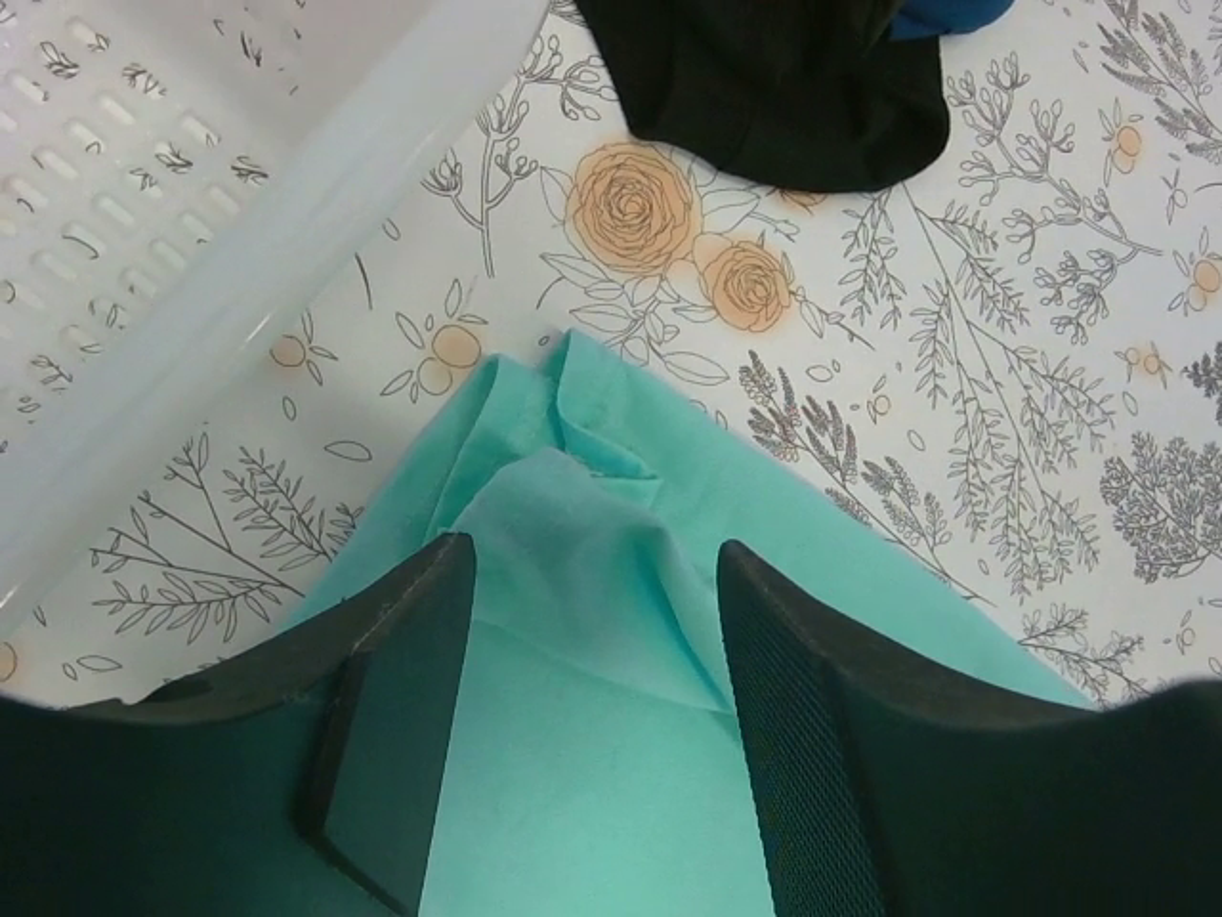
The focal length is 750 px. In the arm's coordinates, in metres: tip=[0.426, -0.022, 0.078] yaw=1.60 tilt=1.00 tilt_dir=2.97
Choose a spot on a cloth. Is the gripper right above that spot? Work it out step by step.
Cloth: pixel (596, 793)
Going straight down, the gripper lands at: (538, 551)
Offset right in the picture ≈ 0.019 m
Offset up in the picture ≈ -0.067 m
Picture right, in the arm's axes = (cos(yaw), sin(yaw)) = (cos(1.60), sin(1.60)) = (-0.029, 1.000)
Picture up, in the arm's axes = (-sin(yaw), cos(yaw)) = (-1.000, -0.029)
Move = offset right * picture right + offset up * picture up = 0.019 * (-0.029, 1.000) + (-0.067) * (-1.000, -0.029) = (0.066, 0.021) m
Goal = tip + move = (0.426, -0.022) + (0.066, 0.021) = (0.492, -0.001) m
Length of the move = sqrt(0.066^2 + 0.021^2) = 0.069 m
Lined up (within 0.02 m)? 0.069 >= 0.02, so no
